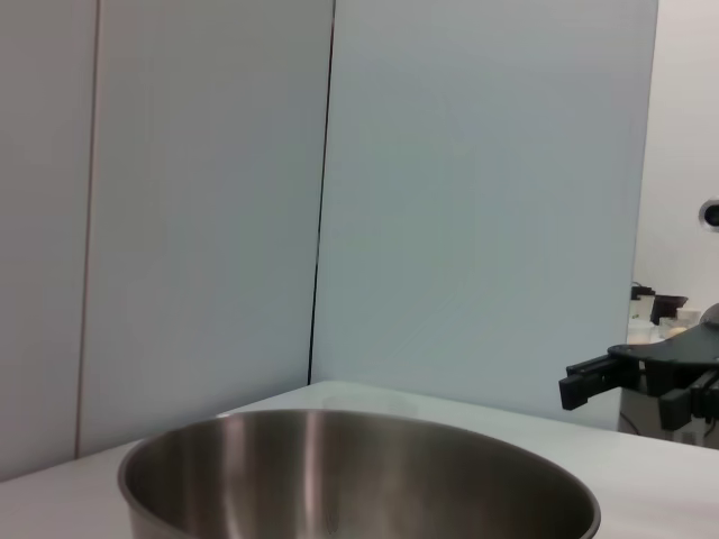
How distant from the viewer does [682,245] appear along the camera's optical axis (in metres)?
2.440

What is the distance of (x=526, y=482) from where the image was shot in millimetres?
369

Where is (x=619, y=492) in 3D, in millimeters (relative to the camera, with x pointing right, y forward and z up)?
(222, 574, -183)

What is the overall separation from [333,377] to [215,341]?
234 mm

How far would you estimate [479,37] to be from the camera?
2.666ft

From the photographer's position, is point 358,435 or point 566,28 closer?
point 358,435

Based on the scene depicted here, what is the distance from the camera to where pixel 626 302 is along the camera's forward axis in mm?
751

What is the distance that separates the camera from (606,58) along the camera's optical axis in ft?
2.464

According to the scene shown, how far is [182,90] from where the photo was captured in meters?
0.646

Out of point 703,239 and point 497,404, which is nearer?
point 497,404

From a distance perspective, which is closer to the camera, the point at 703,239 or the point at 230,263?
the point at 230,263

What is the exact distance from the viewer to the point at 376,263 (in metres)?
0.885

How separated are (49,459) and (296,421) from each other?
0.840ft

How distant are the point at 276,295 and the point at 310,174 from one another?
16.6 cm

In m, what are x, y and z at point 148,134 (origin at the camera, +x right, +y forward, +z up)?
(-0.181, 0.612, 0.123)

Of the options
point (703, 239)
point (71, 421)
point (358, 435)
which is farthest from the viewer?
point (703, 239)

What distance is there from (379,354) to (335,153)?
271 millimetres

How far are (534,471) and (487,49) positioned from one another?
1.893 ft

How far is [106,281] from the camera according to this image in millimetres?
585

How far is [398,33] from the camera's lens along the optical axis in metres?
0.858

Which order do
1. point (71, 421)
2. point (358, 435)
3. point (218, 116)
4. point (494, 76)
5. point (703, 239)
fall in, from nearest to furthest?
1. point (358, 435)
2. point (71, 421)
3. point (218, 116)
4. point (494, 76)
5. point (703, 239)

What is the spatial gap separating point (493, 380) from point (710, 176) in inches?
76.77

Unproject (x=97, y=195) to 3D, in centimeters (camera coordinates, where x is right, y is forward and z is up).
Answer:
(-20.9, 56.6, 6.3)
